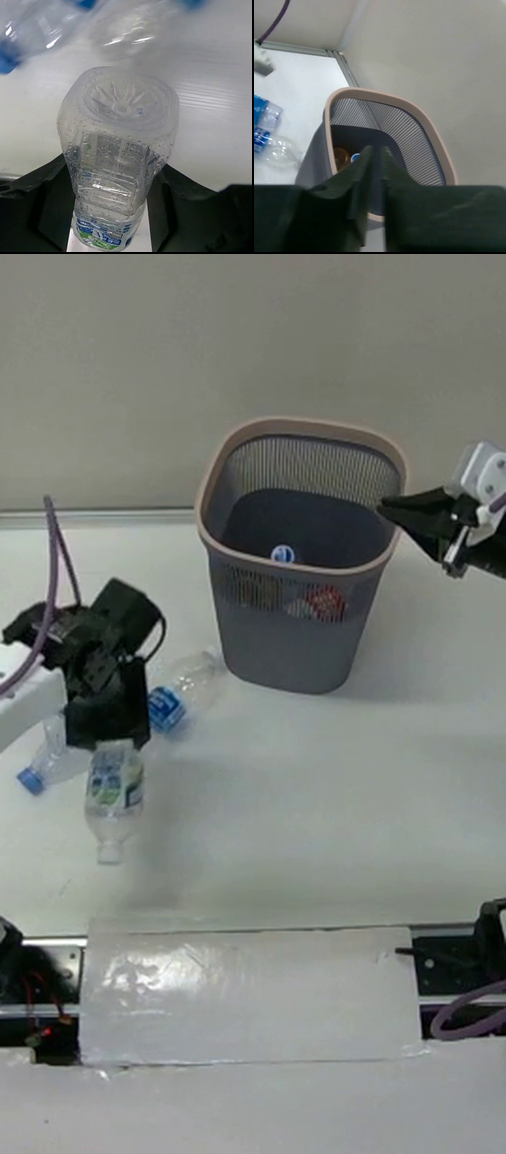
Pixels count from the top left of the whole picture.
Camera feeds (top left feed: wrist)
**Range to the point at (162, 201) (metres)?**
0.076

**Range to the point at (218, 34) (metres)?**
0.238

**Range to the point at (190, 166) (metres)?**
0.348

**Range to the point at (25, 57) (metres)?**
0.247

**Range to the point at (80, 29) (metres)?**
0.231

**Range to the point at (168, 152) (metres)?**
0.318

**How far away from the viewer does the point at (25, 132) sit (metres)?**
0.306

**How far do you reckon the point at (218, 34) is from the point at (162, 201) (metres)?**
0.228

